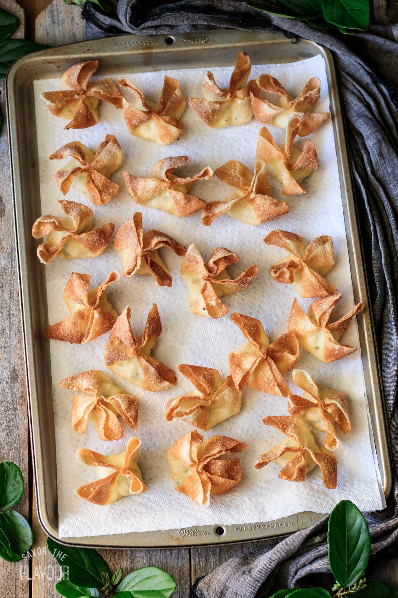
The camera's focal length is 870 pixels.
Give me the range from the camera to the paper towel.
About 762 millimetres.
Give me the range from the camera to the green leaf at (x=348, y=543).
About 701 millimetres.
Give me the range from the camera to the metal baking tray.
About 763 millimetres.
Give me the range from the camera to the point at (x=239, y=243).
About 775 millimetres.
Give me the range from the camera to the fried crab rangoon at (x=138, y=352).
About 744 millimetres.
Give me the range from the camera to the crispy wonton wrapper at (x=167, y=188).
About 758 millimetres.
